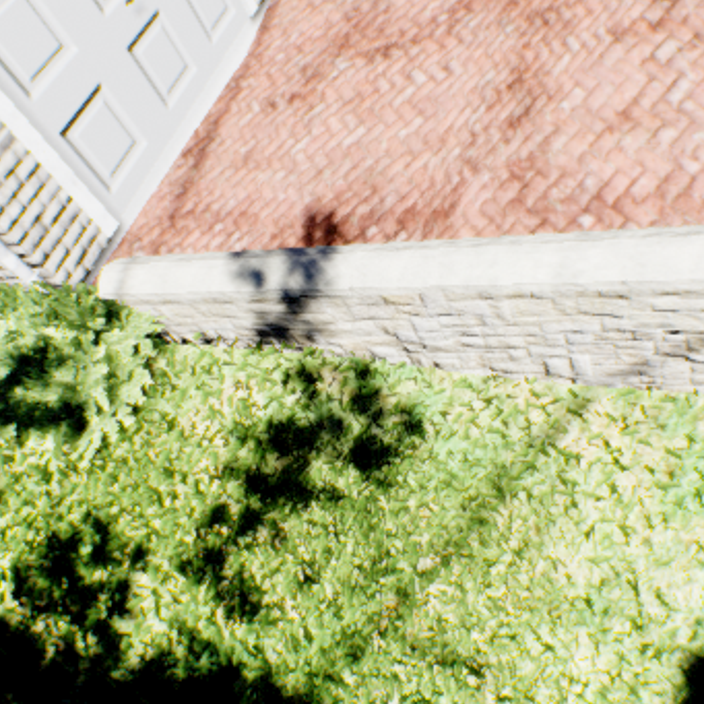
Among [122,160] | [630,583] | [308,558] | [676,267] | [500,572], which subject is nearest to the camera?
[676,267]

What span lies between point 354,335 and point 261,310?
2.15 feet

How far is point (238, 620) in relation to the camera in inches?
163

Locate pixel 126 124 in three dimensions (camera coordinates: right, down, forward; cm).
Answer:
(-193, -196, 566)

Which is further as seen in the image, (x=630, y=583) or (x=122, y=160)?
(x=122, y=160)

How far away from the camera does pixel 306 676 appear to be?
3953mm

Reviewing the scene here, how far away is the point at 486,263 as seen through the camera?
11.7 feet

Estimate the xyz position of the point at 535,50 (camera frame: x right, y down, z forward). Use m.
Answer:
(1.52, -2.49, 5.28)

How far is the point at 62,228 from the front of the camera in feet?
16.6

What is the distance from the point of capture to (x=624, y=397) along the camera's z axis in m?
4.00

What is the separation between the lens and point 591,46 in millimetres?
5016

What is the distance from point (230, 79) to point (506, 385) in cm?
469

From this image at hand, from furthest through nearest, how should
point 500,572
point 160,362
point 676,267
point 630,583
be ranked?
1. point 160,362
2. point 500,572
3. point 630,583
4. point 676,267

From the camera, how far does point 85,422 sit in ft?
16.5

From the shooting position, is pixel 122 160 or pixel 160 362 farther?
pixel 122 160

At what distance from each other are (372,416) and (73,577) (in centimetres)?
232

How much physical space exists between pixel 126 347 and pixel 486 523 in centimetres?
267

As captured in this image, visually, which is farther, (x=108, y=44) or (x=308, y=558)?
(x=108, y=44)

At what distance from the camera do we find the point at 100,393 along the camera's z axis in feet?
14.9

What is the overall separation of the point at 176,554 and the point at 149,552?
0.23 meters

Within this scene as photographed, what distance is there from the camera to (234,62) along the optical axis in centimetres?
702

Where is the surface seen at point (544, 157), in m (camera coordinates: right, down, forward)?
(1.41, -1.43, 4.73)

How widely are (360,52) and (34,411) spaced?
4.37m
